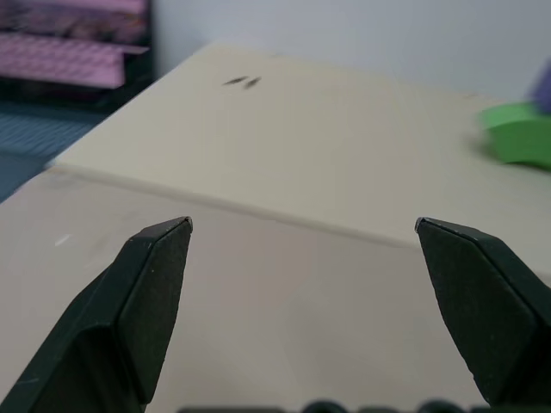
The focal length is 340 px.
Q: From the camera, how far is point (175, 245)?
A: It's 8.7 cm away.
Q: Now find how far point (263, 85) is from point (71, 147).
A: Roughly 27.4 cm in a straight line.
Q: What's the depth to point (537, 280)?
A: 6.6 cm or so.
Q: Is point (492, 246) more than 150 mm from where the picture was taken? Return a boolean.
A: False
